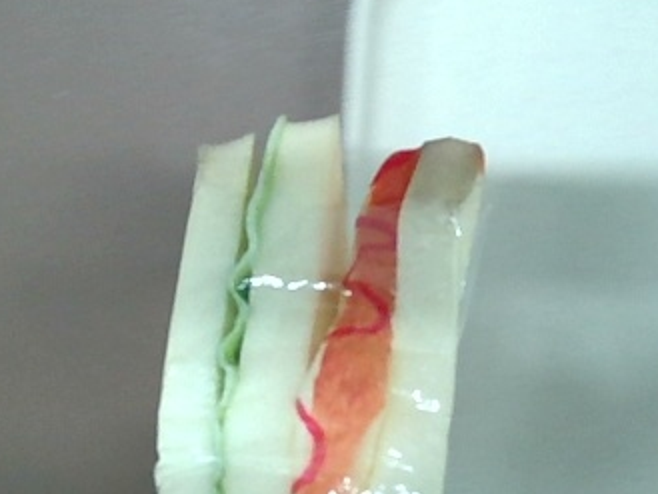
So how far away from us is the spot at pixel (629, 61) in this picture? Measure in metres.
Its depth is about 0.202 metres.

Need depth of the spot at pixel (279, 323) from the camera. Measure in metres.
It's roughly 0.120 metres from the lens.

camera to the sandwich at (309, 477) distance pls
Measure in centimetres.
Close to 11.0 centimetres.

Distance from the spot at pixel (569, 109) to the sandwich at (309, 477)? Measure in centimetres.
Best guess: 13.7 centimetres.

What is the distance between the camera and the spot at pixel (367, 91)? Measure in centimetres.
Approximately 20.9 centimetres.

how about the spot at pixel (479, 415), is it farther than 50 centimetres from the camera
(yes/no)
No.

